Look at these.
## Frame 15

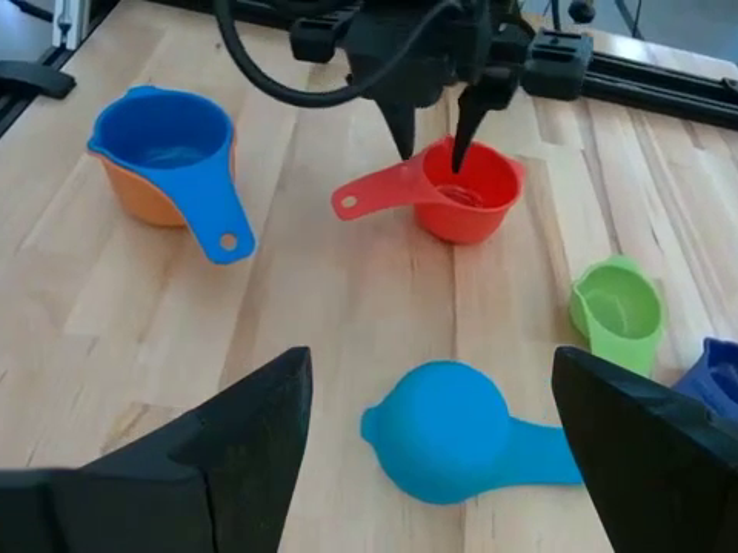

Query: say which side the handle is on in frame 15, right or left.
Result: left
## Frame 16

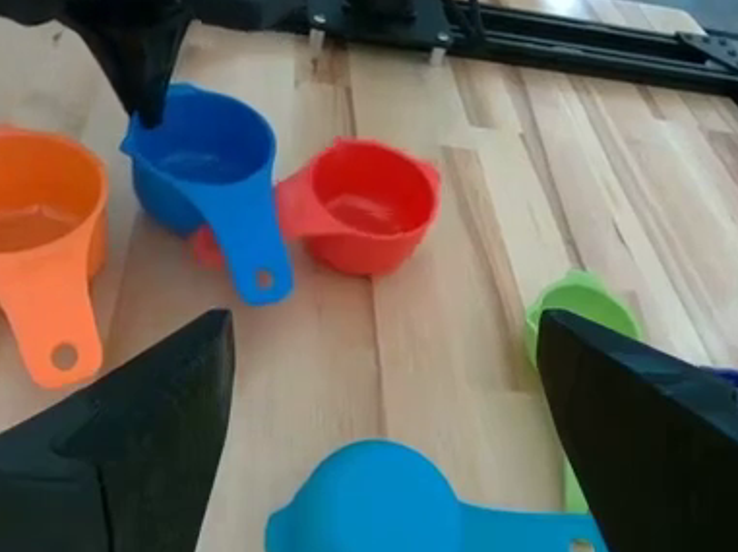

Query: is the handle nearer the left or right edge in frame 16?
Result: left
